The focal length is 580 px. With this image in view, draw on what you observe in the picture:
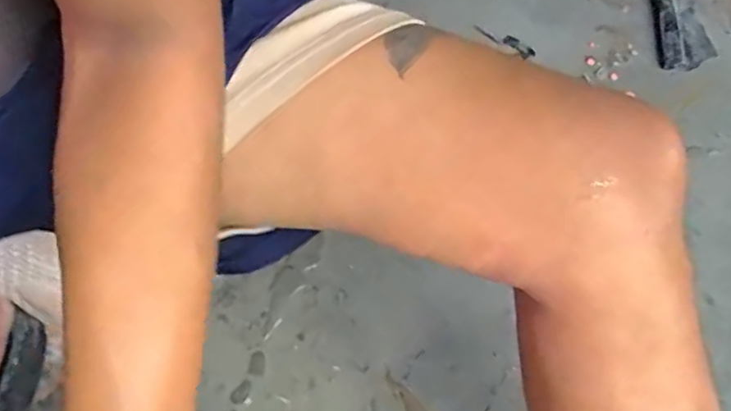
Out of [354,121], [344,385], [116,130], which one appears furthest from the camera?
[344,385]

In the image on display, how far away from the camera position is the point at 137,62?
242 millimetres

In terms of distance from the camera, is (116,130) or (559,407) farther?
(559,407)

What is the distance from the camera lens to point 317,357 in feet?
1.880

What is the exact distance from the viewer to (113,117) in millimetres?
252

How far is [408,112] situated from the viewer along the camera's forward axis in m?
0.311

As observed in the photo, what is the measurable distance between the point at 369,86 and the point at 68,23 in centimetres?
14.6

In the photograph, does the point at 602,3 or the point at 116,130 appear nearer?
the point at 116,130

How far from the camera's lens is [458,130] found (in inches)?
11.97

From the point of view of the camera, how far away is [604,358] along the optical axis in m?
0.313

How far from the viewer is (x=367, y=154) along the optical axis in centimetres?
31.9

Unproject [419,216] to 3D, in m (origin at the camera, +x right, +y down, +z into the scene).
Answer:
(0.031, 0.006, 0.321)

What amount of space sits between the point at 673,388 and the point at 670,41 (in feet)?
1.920

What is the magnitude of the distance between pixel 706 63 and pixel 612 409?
0.613 meters

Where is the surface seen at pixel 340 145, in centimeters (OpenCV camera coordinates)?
(-1.3, -3.4, 32.2)

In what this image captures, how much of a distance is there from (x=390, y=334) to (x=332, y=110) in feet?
1.065

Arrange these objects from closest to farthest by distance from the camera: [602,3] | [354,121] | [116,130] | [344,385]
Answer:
1. [116,130]
2. [354,121]
3. [344,385]
4. [602,3]

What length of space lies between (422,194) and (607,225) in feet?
0.319

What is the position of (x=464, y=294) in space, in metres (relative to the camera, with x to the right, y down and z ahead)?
(0.103, 0.091, 0.594)

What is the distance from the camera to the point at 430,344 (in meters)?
0.580

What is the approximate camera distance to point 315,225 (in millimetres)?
356

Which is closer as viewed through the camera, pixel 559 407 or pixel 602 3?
pixel 559 407

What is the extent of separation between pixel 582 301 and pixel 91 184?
24.9 cm
